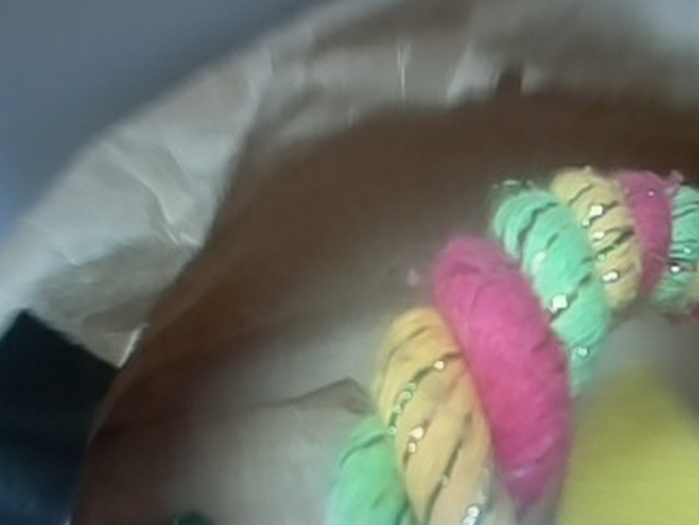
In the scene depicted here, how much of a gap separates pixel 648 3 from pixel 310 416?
13.3 centimetres

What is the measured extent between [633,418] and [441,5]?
0.11m

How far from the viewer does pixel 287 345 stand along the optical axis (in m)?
0.20

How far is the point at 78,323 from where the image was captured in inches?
4.78

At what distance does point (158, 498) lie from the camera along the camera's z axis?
0.650 ft

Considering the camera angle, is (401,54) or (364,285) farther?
(364,285)

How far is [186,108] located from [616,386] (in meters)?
0.12

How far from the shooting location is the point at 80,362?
12.4 centimetres

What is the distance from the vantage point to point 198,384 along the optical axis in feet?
0.67

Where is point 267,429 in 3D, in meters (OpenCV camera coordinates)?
(-0.024, 0.047, 0.201)

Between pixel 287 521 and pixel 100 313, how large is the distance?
0.10 metres

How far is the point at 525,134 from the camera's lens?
6.55 inches

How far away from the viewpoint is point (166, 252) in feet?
0.41

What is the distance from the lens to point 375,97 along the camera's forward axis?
0.14 metres

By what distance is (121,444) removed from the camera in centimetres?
20.4

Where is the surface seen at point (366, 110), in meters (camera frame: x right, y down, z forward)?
(0.003, -0.029, 0.140)

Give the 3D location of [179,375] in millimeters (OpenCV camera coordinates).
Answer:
(-49, 32, 205)

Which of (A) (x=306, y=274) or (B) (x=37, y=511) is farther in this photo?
(A) (x=306, y=274)

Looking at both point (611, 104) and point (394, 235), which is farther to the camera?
point (394, 235)

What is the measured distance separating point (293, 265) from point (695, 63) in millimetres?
110
